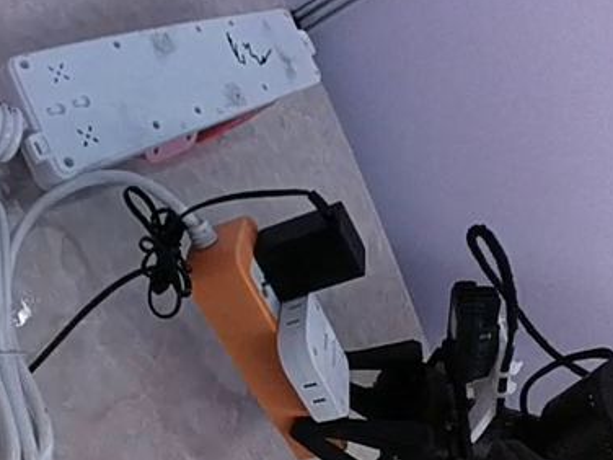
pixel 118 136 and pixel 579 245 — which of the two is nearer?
pixel 118 136

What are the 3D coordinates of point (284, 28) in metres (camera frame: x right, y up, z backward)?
(-0.017, 0.181, -0.498)

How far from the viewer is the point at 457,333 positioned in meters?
0.304

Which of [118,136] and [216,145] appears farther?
[216,145]

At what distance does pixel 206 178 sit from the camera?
49.3 cm

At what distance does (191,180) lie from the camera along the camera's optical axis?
47.5 centimetres

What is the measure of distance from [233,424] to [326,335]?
13.8cm

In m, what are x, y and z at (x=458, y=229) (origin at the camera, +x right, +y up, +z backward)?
(0.225, 0.000, -0.833)

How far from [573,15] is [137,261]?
2.273 feet

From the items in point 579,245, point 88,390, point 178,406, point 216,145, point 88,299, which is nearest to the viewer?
point 88,390

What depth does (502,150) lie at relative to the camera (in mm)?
797

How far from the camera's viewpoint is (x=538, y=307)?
2.552 ft

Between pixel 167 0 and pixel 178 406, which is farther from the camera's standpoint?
pixel 167 0

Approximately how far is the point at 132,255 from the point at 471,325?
227 mm

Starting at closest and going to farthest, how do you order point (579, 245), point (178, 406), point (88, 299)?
point (88, 299), point (178, 406), point (579, 245)

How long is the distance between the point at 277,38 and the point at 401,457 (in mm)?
352

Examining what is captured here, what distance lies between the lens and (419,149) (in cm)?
85.6

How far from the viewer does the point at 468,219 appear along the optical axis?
82.5 cm

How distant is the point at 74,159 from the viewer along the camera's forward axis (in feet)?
0.996

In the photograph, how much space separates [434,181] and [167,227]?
0.616 meters

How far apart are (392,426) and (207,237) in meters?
0.148

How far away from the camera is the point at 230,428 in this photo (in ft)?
1.318

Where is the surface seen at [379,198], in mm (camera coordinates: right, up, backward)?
(112, 48, -888)
